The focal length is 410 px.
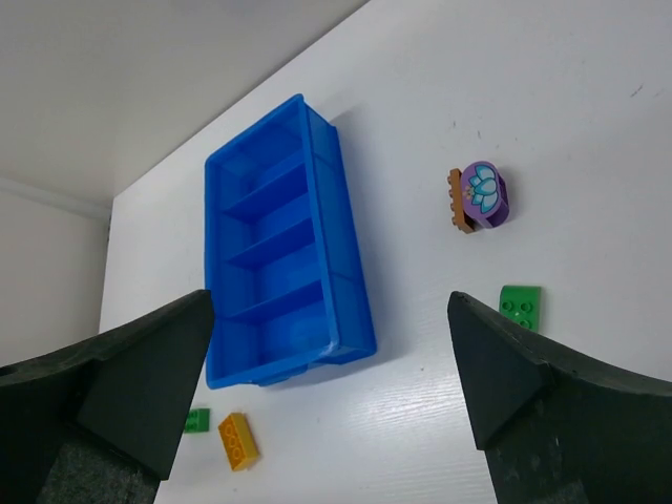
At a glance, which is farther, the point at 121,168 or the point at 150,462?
the point at 121,168

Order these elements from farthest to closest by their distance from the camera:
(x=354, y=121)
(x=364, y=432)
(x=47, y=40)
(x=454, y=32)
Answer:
(x=47, y=40) → (x=354, y=121) → (x=454, y=32) → (x=364, y=432)

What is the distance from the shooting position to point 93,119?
2.543ft

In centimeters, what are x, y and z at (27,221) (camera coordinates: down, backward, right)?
(-6.1, -88.3, -68.8)

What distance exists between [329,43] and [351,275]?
414 mm

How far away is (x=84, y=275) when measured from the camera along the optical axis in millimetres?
931

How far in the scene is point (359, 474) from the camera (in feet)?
1.427

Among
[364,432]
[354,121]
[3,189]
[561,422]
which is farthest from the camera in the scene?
[3,189]

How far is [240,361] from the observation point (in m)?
0.531

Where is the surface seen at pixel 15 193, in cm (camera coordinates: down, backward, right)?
(-12.0, -88.5, -71.7)

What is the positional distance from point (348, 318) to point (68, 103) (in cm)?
67.3

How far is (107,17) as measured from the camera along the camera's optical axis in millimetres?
607

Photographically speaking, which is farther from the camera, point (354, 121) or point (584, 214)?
point (354, 121)

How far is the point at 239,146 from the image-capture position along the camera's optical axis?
0.604 metres

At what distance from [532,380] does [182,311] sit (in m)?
0.097

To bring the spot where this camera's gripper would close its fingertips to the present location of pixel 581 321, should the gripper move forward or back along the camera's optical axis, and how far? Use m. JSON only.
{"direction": "forward", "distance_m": 0.206}

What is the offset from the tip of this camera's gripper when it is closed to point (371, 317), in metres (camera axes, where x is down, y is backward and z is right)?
(0.060, -0.326, 0.036)

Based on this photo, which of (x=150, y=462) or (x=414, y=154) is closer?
(x=150, y=462)

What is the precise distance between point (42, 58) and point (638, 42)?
81.3cm

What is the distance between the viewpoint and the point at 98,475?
83 millimetres

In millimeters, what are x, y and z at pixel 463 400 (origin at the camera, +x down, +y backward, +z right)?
(146, -394, 114)

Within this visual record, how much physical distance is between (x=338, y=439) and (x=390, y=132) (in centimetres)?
38.0

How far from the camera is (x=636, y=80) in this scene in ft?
1.254

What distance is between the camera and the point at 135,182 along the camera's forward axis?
935mm

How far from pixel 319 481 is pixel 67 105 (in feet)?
2.483

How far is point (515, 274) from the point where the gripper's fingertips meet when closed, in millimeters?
302

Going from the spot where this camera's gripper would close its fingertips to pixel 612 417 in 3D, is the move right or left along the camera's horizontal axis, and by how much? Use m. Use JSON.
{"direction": "right", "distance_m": 0.044}
